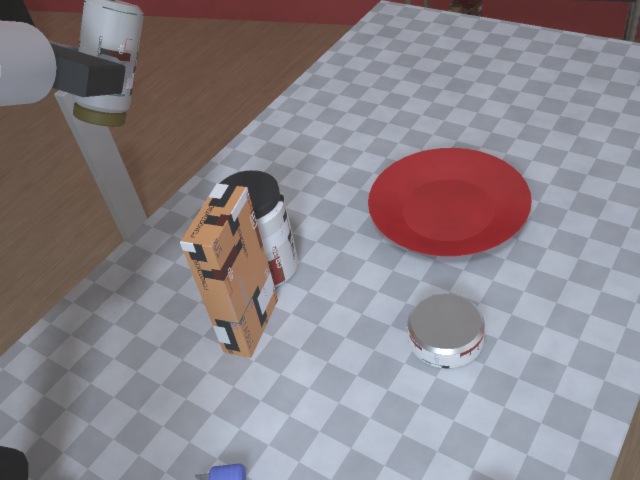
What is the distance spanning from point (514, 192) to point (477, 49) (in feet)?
1.311

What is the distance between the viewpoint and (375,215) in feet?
2.979

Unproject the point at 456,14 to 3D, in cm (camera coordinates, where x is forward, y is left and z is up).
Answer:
(130.0, -26.1, 43.1)

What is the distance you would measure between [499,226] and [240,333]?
0.364 m

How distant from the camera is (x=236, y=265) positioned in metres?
0.724

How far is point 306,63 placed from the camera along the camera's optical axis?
115.40 inches

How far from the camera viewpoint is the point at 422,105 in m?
1.107

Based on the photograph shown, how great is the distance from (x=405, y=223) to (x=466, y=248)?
98 millimetres

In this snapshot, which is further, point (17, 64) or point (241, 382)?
point (241, 382)

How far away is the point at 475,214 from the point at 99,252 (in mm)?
1649

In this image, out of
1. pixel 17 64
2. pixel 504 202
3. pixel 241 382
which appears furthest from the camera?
pixel 504 202

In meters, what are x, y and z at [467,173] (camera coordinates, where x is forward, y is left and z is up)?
(0.964, -0.209, 0.094)

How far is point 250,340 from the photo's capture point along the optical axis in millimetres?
788

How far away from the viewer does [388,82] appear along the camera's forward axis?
1.167m

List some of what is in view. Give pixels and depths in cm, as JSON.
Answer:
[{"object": "jar", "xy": [114, 39], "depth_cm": 69.8}, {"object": "can", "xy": [446, 331], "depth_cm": 74.6}]

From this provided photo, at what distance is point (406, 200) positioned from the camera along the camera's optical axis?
947 millimetres

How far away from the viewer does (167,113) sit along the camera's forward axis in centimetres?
279.9

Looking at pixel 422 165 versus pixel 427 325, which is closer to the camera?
pixel 427 325
